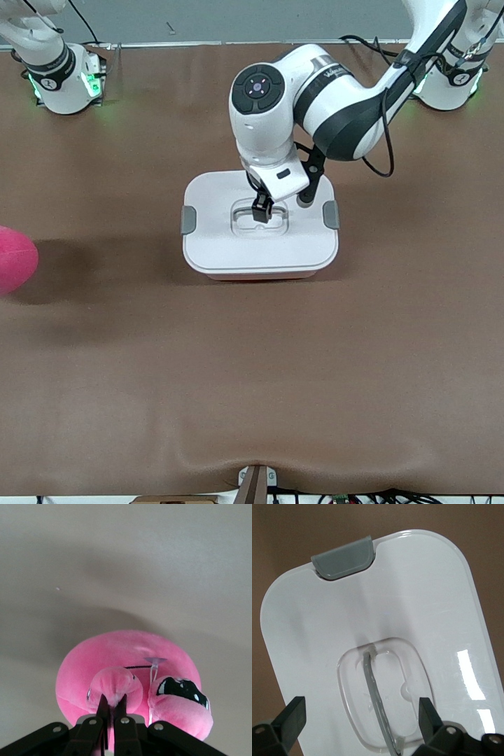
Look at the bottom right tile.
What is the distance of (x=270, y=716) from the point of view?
40.1 cm

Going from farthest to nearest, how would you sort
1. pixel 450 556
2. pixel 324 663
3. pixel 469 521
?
pixel 469 521 > pixel 324 663 > pixel 450 556

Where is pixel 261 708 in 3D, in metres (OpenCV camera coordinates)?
(-0.235, 0.158, 0.401)

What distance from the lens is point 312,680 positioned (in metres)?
0.225

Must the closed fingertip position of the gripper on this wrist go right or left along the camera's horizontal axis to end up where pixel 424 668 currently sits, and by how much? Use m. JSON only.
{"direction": "right", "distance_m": 0.061}

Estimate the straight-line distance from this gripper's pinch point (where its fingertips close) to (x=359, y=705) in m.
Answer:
0.065

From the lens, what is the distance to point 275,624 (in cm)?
22.2

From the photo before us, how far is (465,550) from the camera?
0.347 m

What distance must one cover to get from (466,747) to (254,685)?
0.420 m

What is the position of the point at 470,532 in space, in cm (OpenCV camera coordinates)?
(15.6, -16.4, 34.4)

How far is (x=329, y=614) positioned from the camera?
21.5 cm

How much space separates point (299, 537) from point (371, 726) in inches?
13.31

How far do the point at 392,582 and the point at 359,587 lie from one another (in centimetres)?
3.4

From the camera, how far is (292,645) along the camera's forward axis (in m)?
0.222

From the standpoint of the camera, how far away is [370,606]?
21.0 cm

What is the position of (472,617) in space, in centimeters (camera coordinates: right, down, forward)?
(9.3, -1.3, 20.3)

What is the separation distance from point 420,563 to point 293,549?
271 millimetres

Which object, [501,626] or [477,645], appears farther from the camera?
[501,626]

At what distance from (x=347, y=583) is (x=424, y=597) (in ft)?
0.261

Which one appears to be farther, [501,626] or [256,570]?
[256,570]

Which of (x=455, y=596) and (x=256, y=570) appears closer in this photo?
(x=455, y=596)

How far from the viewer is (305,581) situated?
212mm

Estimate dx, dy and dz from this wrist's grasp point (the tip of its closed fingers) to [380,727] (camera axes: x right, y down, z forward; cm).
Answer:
(1.5, 4.1, 5.3)

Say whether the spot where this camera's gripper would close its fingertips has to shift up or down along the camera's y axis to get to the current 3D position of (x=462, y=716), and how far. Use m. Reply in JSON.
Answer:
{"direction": "down", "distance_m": 0.027}

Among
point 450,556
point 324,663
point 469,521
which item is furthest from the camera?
point 469,521

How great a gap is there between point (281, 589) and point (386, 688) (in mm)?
155

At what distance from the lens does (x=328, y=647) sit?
21.9 centimetres
